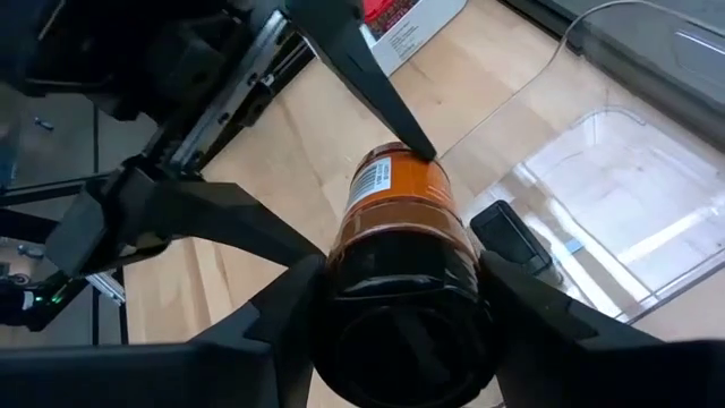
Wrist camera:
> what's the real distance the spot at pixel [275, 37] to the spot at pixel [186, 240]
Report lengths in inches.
approx. 20.9 in
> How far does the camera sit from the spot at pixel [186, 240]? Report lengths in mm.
approx. 593 mm
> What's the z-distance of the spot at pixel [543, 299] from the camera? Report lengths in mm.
approx. 75 mm
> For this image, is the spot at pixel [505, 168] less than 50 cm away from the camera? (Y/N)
Y
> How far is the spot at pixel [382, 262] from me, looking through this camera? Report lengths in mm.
approx. 83 mm
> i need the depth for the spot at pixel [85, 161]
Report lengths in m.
approx. 3.215 m
